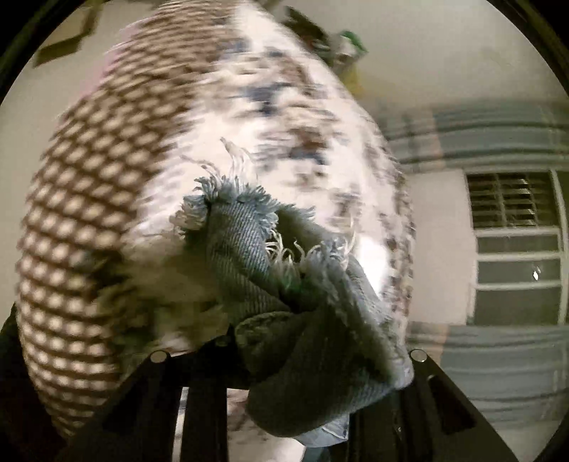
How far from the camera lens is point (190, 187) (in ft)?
0.991

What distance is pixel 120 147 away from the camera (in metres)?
0.213

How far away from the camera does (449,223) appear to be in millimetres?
1396

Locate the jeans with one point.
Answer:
(263,263)

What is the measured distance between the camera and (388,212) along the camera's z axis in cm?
95.9

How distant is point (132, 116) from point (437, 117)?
7.291 feet

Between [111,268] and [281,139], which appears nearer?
[111,268]

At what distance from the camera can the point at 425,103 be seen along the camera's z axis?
1416 millimetres

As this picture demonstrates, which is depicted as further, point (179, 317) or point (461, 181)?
point (461, 181)

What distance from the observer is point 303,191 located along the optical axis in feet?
1.631

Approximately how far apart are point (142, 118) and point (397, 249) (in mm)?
1182

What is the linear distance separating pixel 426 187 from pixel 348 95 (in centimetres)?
129.3

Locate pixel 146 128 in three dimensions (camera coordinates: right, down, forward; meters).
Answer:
(-0.203, -0.167, 0.238)

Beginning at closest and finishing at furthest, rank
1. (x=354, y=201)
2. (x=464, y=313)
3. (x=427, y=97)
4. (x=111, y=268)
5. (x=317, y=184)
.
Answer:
(x=111, y=268), (x=317, y=184), (x=354, y=201), (x=464, y=313), (x=427, y=97)

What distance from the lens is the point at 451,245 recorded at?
4.468ft

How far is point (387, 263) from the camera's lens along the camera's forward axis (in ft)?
3.069

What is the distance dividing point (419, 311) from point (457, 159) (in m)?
1.310

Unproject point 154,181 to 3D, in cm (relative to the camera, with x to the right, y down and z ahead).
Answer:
(-18.3, -8.5, 25.8)
